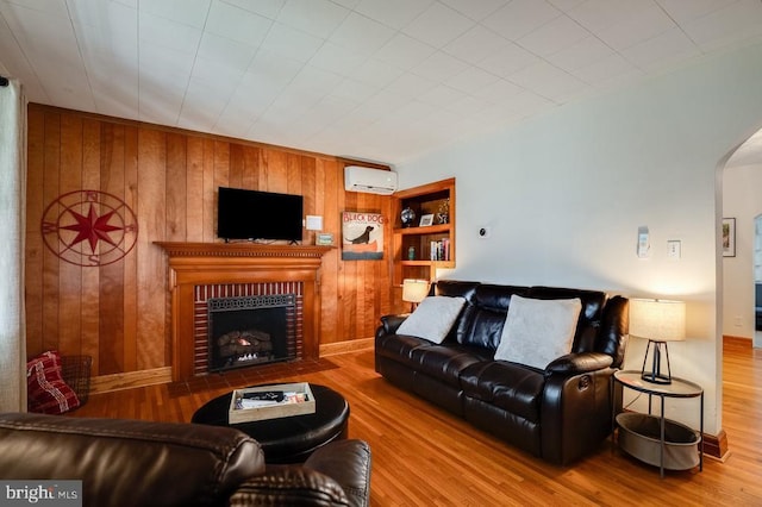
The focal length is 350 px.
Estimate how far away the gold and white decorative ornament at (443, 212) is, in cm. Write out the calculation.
Opposite edges: (443, 198), (443, 223)
Actual span ≈ 32.8 cm
Apparent span = 223 - 198 = 25 px
Distance from the camera = focal length · actual span / apparent span = 350 · 32.8 / 25 = 459.2 cm
